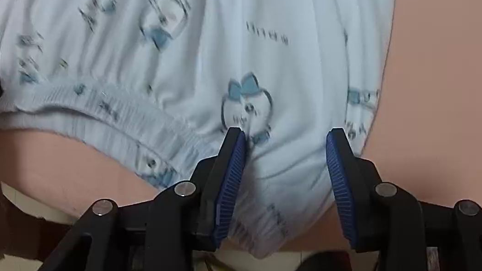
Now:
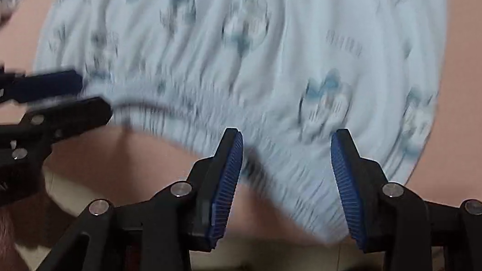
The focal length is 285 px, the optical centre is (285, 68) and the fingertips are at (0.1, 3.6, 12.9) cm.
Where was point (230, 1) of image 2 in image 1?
out of view
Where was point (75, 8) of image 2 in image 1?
[7, 6]
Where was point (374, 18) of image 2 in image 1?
[307, 2]
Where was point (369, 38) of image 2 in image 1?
[299, 27]
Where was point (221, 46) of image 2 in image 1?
[139, 42]
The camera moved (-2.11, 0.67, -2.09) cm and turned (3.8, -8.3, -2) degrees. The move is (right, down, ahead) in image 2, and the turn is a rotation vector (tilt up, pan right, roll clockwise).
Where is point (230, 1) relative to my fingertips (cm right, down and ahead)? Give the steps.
Match in image 1: out of view, so can't triangulate
Depth ≈ 19.0 cm
Right of the camera ≈ -3.8 cm
Down from the camera ≈ -4.6 cm
Offset = (right, down, depth) − fingertips = (-3.8, -4.6, 19.0) − (0.1, 3.6, 12.9) = (-3.9, -8.2, 6.1) cm
Between the fingers? no
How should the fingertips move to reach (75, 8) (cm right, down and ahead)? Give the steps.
Match in image 1: (7, 6)
Lens distortion: too large to triangulate
Depth ≈ 22.8 cm
Right of the camera ≈ -21.4 cm
Down from the camera ≈ -6.2 cm
Offset = (right, down, depth) − fingertips = (-21.4, -6.2, 22.8) − (0.1, 3.6, 12.9) = (-21.5, -9.8, 9.9) cm
Between the fingers? no
